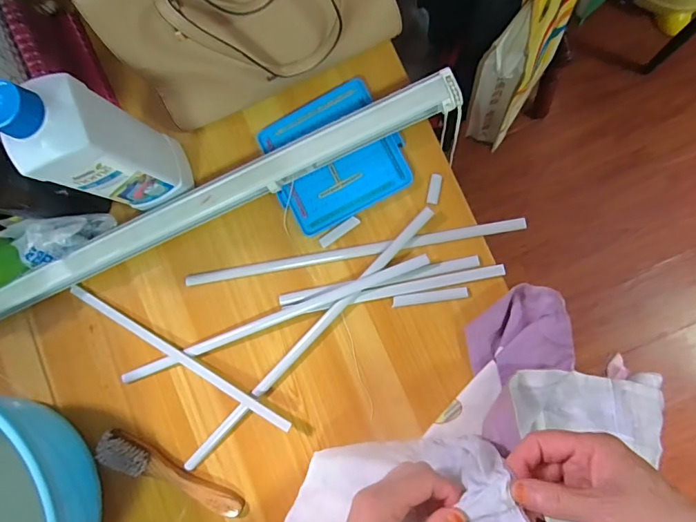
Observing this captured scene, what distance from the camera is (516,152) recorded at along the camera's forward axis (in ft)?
3.89

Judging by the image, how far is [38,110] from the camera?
374 mm

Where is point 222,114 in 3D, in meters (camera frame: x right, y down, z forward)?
(-0.158, -0.184, 0.561)

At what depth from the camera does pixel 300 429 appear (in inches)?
20.97

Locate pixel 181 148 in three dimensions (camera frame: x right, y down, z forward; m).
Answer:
(-0.214, -0.145, 0.573)

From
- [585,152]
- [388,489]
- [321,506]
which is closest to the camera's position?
[388,489]

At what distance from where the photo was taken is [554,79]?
1.13 m

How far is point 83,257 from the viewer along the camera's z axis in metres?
0.55

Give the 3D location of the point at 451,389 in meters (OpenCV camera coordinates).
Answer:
(0.118, 0.146, 0.507)

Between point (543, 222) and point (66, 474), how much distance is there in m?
1.16

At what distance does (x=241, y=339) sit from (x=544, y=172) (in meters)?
0.98

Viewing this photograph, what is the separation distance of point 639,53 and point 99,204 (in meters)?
1.46

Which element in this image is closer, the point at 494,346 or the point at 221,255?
the point at 494,346

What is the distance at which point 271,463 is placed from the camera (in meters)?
0.54

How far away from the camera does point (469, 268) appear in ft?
1.68

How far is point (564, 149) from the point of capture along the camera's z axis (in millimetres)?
1182

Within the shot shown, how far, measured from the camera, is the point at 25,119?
1.207 ft

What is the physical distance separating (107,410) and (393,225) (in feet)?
1.42

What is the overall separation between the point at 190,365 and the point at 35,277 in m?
0.23

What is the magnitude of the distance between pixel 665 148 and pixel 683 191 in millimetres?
119

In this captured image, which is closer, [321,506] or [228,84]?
[321,506]

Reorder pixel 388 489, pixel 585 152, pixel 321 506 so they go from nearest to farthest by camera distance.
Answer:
pixel 388 489 < pixel 321 506 < pixel 585 152

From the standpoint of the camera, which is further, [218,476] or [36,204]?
[218,476]
